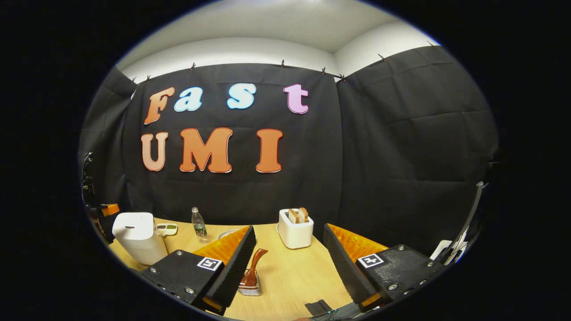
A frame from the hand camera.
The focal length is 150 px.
point [291, 169] vs the brown wooden spoon at [253, 267] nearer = brown wooden spoon at [253, 267]
point [302, 125] distance from lens (inches) = 37.3
point [377, 188] camera distance (inches) = 27.2
d_depth(point [238, 118], point [402, 130]) (inches) = 10.8
range to point [227, 125] (inches) = 32.1
point [297, 137] depth estimate (inches) = 37.0
